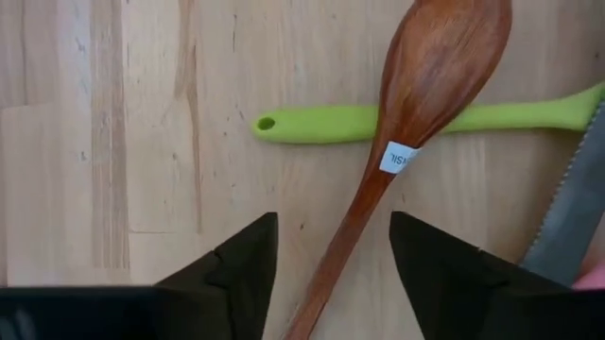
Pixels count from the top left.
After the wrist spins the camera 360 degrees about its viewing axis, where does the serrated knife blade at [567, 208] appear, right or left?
right
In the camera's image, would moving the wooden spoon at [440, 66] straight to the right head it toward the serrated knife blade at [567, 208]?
yes
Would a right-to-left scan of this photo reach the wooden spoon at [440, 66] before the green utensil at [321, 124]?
yes
